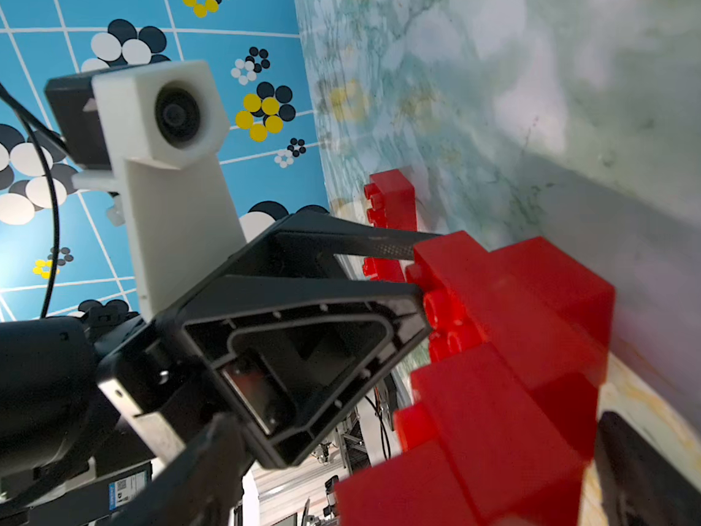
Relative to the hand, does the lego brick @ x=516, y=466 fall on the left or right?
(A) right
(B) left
A
